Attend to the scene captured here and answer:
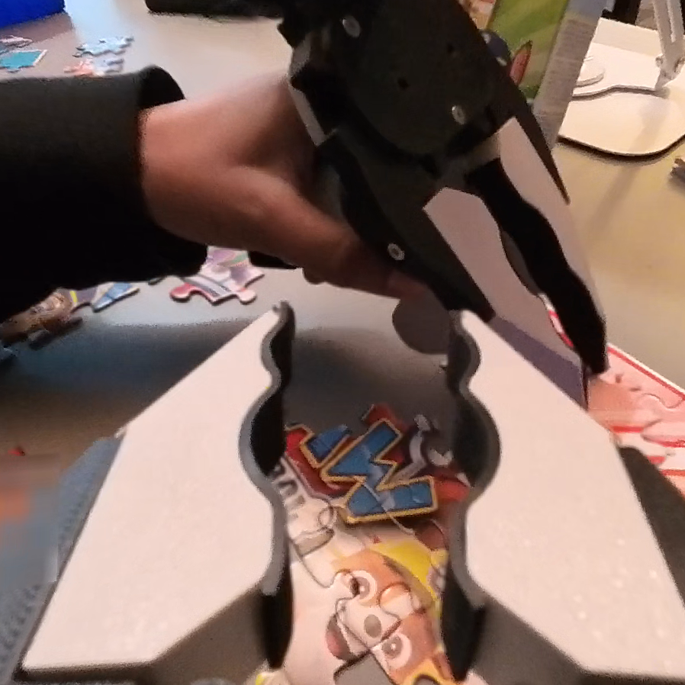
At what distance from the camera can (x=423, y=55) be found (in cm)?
19.0

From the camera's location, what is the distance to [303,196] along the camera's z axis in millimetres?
215

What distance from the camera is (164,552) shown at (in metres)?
0.075

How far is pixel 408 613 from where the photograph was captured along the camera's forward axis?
190mm

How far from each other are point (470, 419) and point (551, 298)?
144mm

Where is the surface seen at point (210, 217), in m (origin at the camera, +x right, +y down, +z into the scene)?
(-0.046, -0.043, 0.221)

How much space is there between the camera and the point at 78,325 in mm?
306

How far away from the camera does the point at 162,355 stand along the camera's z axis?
0.286 meters

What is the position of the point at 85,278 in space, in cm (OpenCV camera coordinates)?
(-10.4, -2.5, 25.6)

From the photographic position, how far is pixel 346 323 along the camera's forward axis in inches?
11.60

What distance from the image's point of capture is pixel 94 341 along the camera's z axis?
0.975 feet

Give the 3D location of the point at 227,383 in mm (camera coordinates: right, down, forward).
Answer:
(-20, 7, 106)

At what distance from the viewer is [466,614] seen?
0.233ft
